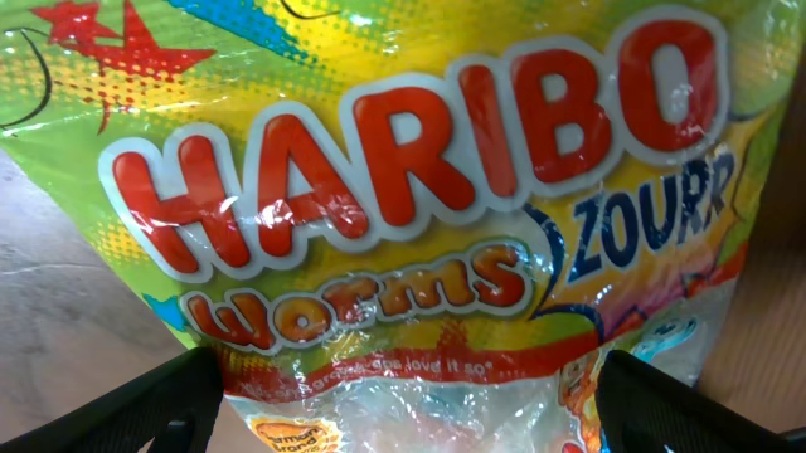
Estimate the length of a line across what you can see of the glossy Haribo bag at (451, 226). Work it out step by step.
Real size ≈ 13.6 cm
Edges: (77, 226), (751, 226)
Apparent size = 751 − 77 = 674 px
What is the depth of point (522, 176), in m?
0.071
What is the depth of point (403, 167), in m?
0.068
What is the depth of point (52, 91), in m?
0.062
